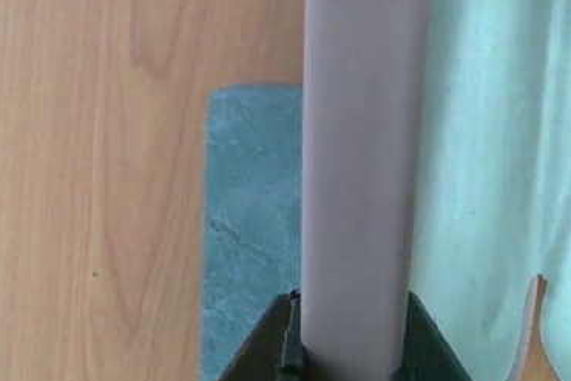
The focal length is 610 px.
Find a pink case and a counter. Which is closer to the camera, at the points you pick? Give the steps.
Pink case: pixel (371, 45), depth ≈ 6.1 cm
Counter: pixel (77, 124), depth ≈ 26.3 cm
Depths: 6.1 < 26.3
Answer: pink case
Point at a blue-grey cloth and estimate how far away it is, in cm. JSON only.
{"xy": [252, 232], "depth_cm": 16.7}
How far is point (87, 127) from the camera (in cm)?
26.0
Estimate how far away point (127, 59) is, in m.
0.245
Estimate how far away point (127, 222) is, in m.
0.248
